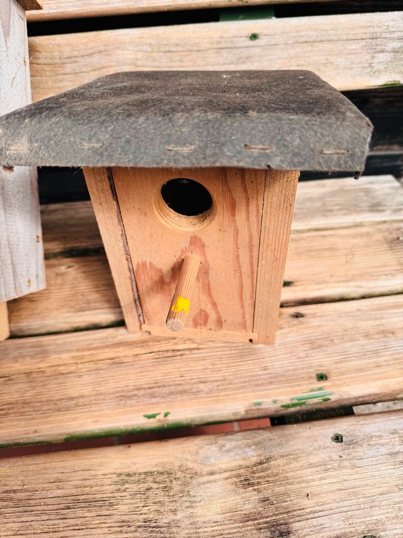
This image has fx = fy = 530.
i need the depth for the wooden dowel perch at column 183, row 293 12.6 in
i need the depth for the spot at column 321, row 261 17.6 in
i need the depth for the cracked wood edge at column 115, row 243 13.7 in
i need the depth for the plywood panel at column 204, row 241 13.2 in
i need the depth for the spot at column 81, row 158 10.2 in
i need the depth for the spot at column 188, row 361 14.8 in
